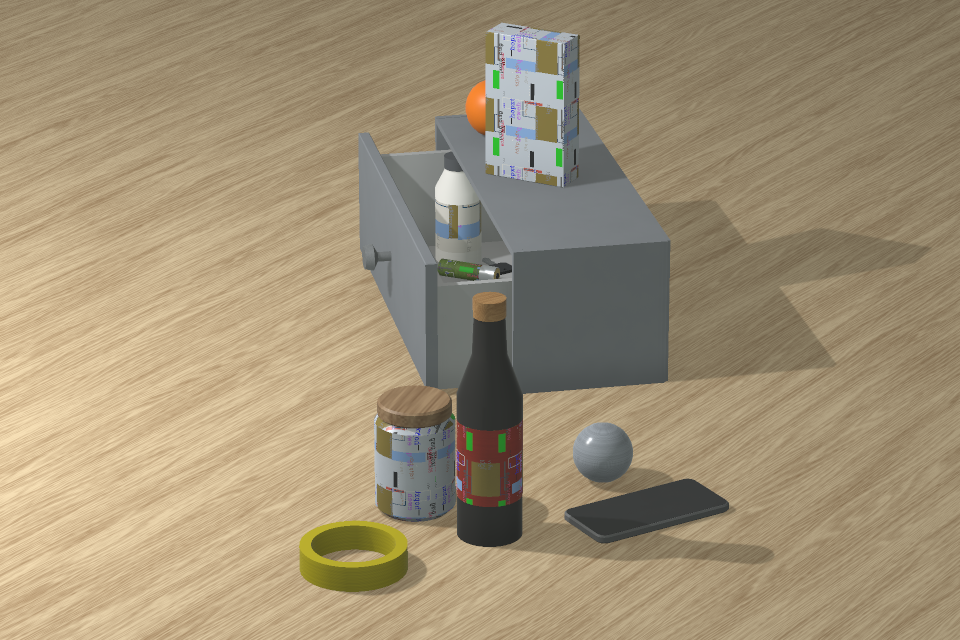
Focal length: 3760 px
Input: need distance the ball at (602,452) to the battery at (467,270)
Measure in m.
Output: Looks like 0.53 meters.
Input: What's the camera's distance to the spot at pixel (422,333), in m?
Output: Around 3.72 meters.
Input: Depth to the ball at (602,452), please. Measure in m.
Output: I'd say 3.51 meters.
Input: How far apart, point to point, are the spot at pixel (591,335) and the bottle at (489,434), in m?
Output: Estimated: 0.38 meters.
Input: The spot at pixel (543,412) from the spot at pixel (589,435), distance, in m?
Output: Estimated: 0.18 meters.
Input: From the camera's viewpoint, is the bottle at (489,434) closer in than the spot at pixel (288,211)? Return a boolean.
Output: True
